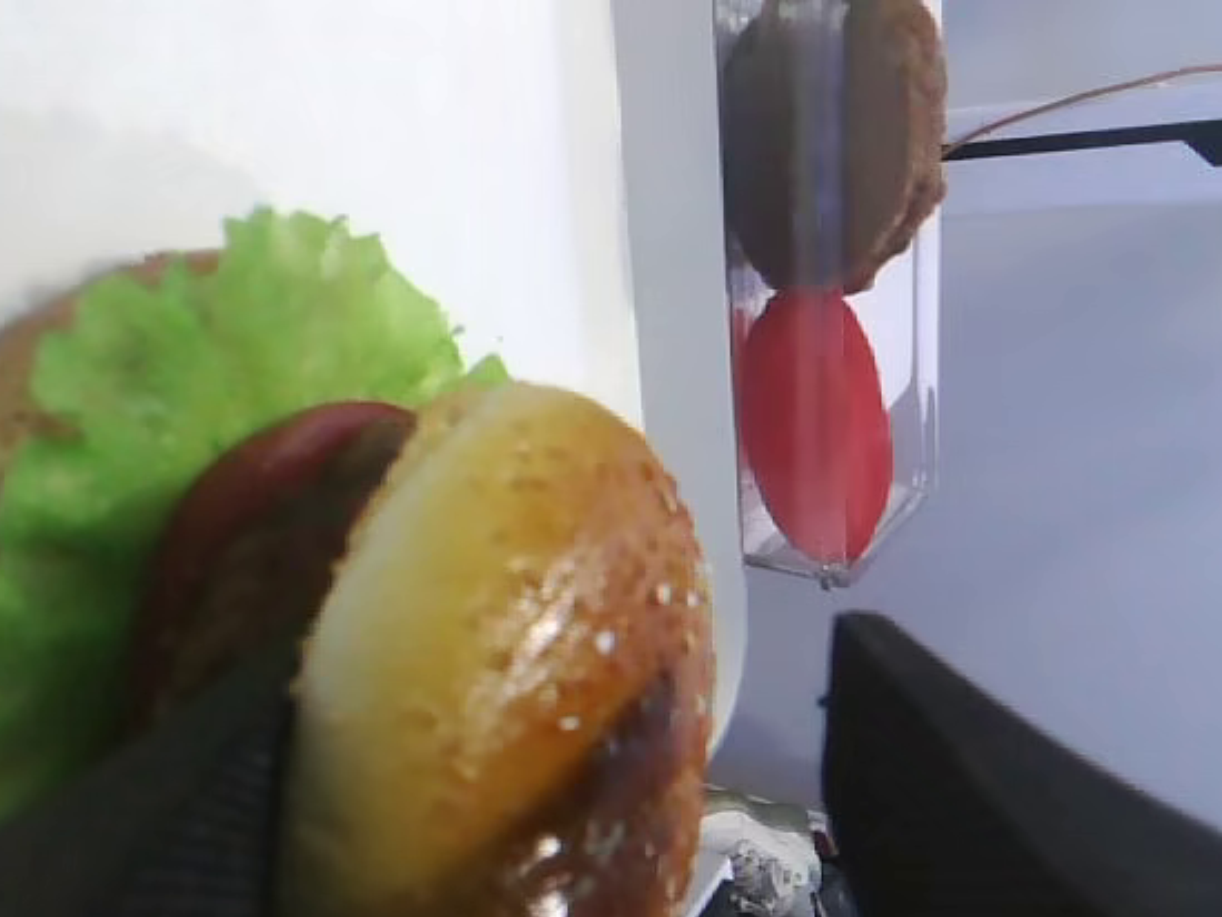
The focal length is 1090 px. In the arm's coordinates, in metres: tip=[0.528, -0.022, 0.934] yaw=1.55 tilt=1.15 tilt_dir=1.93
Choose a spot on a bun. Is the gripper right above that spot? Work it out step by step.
Bun: at (508, 713)
Where the gripper would land: (586, 734)
Gap right in the picture ≈ -0.026 m
Gap up in the picture ≈ 0.008 m
Picture right, in the arm's axes = (cos(yaw), sin(yaw)) = (cos(1.55), sin(1.55)) = (0.021, 1.000)
Picture up, in the arm's axes = (-sin(yaw), cos(yaw)) = (-1.000, 0.021)
Move = gap right × picture right + gap up × picture up = -0.026 × (0.021, 1.000) + 0.008 × (-1.000, 0.021) = (-0.009, -0.026) m
New position = tip + move = (0.528, -0.022) + (-0.009, -0.026) = (0.519, -0.048) m
Length of the move = √((-0.009)² + (-0.026)²) = 0.028 m
Lined up (within 0.02 m)? 0.028 ≥ 0.02, so no
